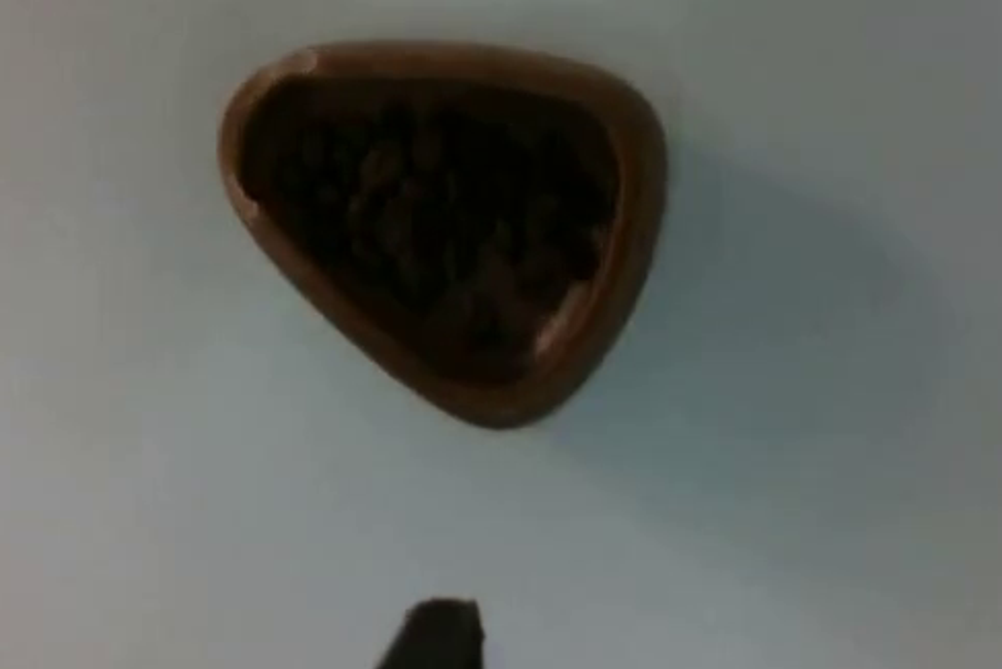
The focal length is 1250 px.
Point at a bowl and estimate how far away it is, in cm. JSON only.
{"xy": [457, 198], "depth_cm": 25.7}
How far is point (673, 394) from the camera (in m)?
0.27
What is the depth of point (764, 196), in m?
0.27
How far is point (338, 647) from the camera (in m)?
0.28
